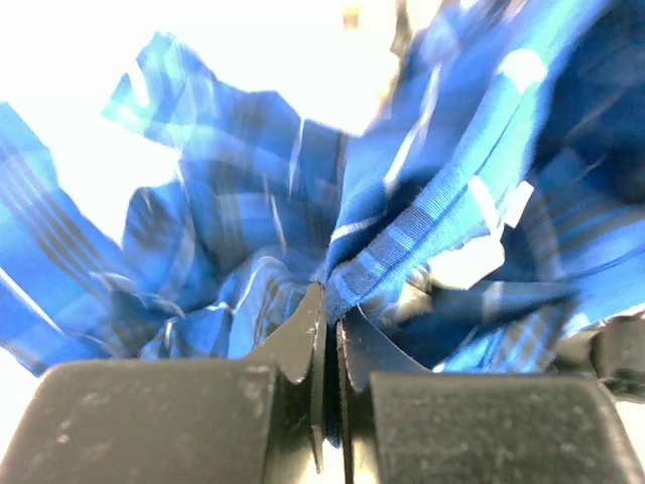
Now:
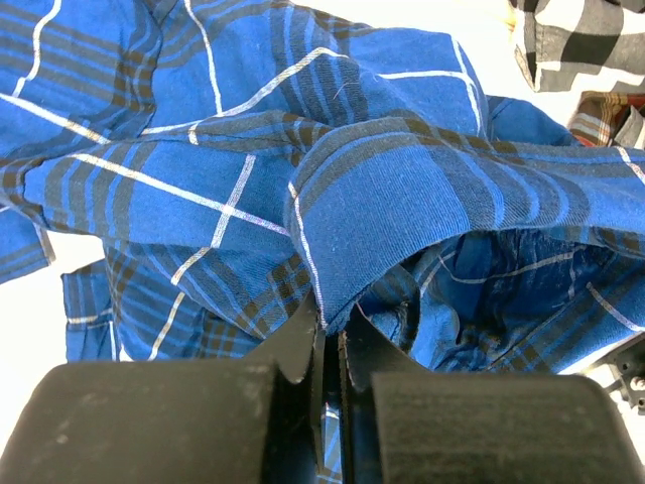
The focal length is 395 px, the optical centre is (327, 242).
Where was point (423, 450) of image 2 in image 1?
on the gripper
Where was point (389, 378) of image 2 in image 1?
on the gripper
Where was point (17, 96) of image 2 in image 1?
out of view
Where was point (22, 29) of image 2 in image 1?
out of view
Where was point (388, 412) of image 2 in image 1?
on the gripper
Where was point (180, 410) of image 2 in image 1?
on the gripper
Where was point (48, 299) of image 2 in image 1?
out of view
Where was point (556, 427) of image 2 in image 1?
on the gripper
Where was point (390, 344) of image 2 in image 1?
on the gripper
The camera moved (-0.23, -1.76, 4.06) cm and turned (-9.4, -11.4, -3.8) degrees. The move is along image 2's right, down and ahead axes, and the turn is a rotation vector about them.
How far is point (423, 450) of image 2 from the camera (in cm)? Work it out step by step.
Match in image 1: it moves with the camera, so can't triangulate
Depth: about 3.0 cm
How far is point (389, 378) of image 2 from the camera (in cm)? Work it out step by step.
Match in image 1: it moves with the camera, so can't triangulate
Depth: about 3.4 cm
